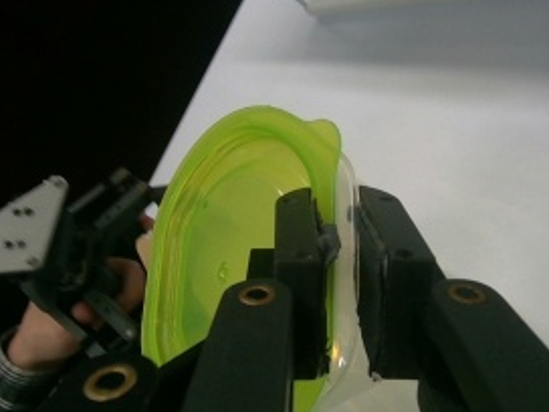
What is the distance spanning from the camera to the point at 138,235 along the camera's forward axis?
34.4 centimetres

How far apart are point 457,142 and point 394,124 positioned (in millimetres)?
46

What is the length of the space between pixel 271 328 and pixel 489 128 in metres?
0.173

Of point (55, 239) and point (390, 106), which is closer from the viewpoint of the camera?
point (390, 106)

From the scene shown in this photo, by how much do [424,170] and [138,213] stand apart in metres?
0.216

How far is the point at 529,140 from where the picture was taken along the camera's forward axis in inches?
7.03

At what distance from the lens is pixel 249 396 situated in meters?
0.052

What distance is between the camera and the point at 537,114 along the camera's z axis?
17.9 centimetres

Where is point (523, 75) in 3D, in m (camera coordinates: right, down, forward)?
(0.112, -0.059, 0.190)

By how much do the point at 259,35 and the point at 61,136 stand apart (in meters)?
0.797

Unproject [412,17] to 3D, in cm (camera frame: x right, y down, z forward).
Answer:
(8.6, -11.7, 26.5)

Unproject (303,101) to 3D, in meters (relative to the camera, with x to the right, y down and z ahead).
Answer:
(0.023, -0.079, 0.332)

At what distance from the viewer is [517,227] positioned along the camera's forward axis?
6.73 inches

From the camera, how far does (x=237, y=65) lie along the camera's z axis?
461 millimetres

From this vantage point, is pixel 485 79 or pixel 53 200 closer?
pixel 485 79

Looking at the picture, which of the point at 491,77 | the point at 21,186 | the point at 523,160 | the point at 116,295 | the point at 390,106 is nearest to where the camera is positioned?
the point at 523,160

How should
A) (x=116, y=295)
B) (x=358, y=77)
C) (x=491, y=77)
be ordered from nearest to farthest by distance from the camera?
(x=491, y=77), (x=358, y=77), (x=116, y=295)

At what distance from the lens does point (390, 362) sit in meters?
0.079

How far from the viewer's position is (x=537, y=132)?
177 mm

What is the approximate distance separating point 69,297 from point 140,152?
0.907 metres

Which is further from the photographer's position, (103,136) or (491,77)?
(103,136)

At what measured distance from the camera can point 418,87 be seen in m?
0.240

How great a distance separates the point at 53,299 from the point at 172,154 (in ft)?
0.843
